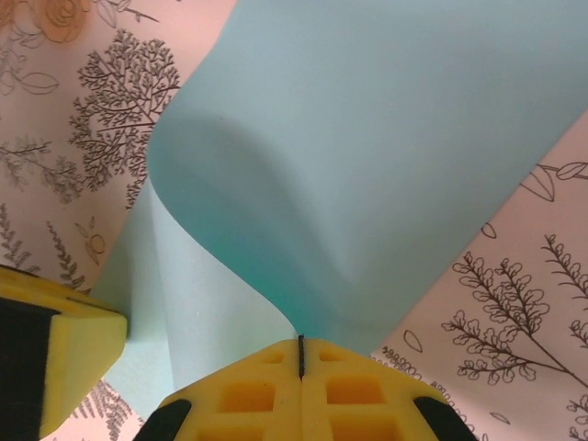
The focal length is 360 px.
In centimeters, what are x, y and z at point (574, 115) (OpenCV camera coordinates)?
(6.5, -2.5, 8.3)

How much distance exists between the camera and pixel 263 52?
108 millimetres

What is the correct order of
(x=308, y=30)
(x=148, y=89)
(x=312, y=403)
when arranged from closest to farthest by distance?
(x=312, y=403) → (x=308, y=30) → (x=148, y=89)

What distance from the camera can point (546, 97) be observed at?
8.5 cm

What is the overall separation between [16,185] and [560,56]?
19.6cm

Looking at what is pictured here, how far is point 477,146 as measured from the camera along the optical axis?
0.09 metres

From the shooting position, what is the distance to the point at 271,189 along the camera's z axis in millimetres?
112

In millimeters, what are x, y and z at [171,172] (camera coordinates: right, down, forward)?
(-43, -17, 124)

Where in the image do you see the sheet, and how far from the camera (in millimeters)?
(367, 155), 101 millimeters

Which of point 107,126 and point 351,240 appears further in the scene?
point 107,126

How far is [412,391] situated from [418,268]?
41mm

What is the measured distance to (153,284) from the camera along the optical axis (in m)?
0.13

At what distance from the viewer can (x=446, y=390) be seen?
0.10 m

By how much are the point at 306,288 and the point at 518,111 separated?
74 mm

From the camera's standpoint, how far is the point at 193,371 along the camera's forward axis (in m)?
0.13

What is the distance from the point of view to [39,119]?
0.470 feet

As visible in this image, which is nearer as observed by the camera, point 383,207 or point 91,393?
point 383,207

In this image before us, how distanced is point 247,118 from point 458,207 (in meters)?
0.07
